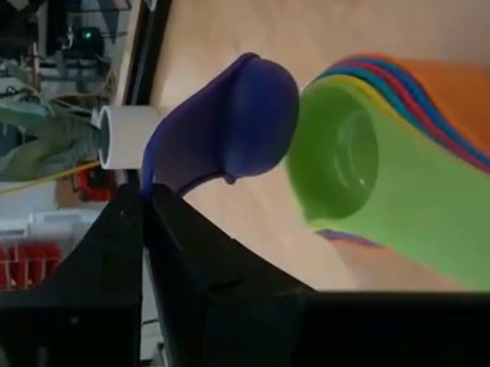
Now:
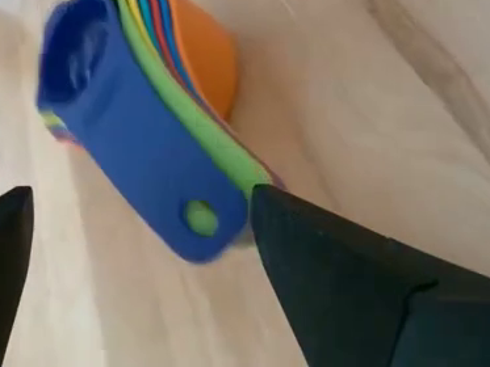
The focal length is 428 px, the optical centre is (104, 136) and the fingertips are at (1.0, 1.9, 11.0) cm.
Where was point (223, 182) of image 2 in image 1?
out of view
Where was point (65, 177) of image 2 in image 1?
[339, 267]
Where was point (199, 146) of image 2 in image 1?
out of view
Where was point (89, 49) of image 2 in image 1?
[347, 144]
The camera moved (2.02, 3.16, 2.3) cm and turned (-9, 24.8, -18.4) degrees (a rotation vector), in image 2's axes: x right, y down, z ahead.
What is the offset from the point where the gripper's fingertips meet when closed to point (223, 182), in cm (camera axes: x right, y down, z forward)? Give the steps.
Match in image 1: out of view, so can't triangulate
Depth ≈ 13.4 cm
Right of the camera = (x − centre x) × depth ÷ focal length = (223 − 104) × 13.4 ÷ 428 = 3.7 cm
Down from the camera = (y − centre y) × depth ÷ focal length = (182 − 136) × 13.4 ÷ 428 = 1.4 cm
Offset = (right, down, depth) − fingertips = (3.7, 1.4, 13.4) − (1.0, 1.9, 11.0) = (2.7, -0.5, 2.4) cm
Would closing now pinch that exact spot? no
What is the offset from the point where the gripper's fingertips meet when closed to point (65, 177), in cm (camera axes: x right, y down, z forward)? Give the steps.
Match in image 1: (339, 267)
Lens distortion: small
Without the rotation = (339, 267) rotated by (9, -24.8, 18.4) degrees = (97, 217)
Shift in y = 217 − 177 = 40 px
Pixels from centre = 217 − 136 = 81 px
Depth = (focal length × move down − pixels from centre × move ahead) ÷ shift = (428 × 3.16 − 81 × 2.3) ÷ 40 = (1352.48 − 186.3) ÷ 40 = 1166.18 ÷ 40 = 29.2 cm
Right of the camera = (x − centre x) × depth ÷ focal length = (65 − 104) × 29.2 ÷ 428 = -2.7 cm
Down from the camera = (y − centre y) × depth ÷ focal length = (177 − 136) × 29.2 ÷ 428 = 2.8 cm
Offset = (right, down, depth) − fingertips = (-2.7, 2.8, 29.2) − (1.0, 1.9, 11.0) = (-3.7, 0.9, 18.2) cm
Would closing now pinch that exact spot? no
